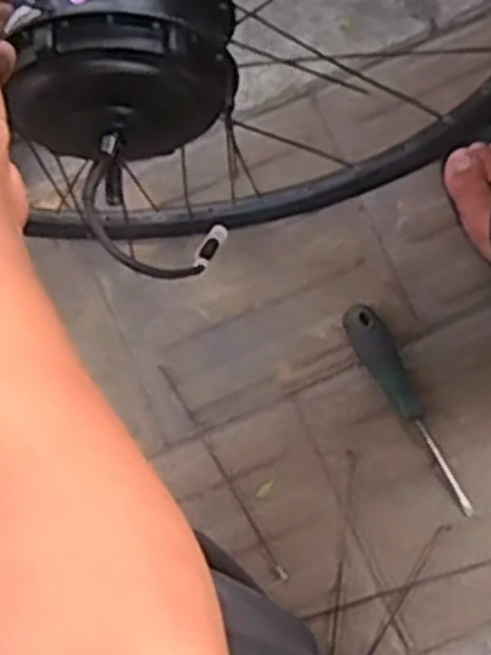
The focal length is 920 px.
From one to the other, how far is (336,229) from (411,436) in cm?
20.0

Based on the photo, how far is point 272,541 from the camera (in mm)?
803

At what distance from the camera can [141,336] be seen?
81.7 centimetres

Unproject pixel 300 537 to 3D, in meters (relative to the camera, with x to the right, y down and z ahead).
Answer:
(0.048, 0.185, 0.805)

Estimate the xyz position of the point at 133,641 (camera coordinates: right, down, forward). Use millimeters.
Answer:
(-32, 90, 262)

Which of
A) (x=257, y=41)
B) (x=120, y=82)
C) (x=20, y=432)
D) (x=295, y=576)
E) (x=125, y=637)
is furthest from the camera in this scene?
(x=257, y=41)

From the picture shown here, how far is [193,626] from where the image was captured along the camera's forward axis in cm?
28.0

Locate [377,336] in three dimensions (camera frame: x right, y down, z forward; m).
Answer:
(0.115, 0.008, 0.805)

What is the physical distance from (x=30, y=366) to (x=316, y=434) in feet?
1.685

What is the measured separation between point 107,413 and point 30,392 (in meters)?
0.030

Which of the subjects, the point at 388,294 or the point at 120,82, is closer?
the point at 120,82

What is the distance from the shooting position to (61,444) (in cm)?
30.4

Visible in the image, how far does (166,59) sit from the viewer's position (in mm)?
510

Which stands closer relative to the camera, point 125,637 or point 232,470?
point 125,637

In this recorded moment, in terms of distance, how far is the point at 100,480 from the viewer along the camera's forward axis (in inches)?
11.73

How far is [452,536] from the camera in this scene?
2.640 feet

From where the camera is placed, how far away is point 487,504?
0.809 meters

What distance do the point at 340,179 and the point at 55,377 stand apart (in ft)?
1.608

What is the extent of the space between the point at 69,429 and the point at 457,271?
1.985 ft

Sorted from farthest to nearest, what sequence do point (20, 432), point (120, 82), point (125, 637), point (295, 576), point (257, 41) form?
point (257, 41)
point (295, 576)
point (120, 82)
point (20, 432)
point (125, 637)

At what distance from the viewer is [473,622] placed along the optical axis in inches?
31.39

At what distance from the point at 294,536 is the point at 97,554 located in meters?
0.549

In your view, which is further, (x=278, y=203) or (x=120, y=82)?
(x=278, y=203)
